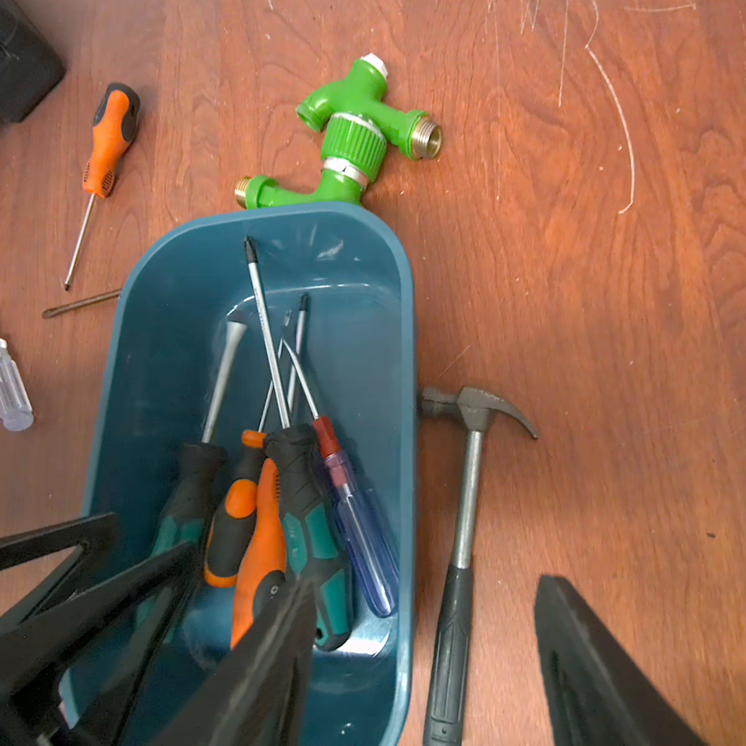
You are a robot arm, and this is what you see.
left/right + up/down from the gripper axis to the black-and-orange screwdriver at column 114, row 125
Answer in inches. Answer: 9.9 inches left; 4.0 inches up
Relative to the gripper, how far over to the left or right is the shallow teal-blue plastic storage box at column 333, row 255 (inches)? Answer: 2.4 inches left
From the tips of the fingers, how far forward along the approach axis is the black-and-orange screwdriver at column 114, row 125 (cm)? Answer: 30.4 centimeters
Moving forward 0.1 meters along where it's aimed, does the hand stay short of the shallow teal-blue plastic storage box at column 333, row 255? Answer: yes
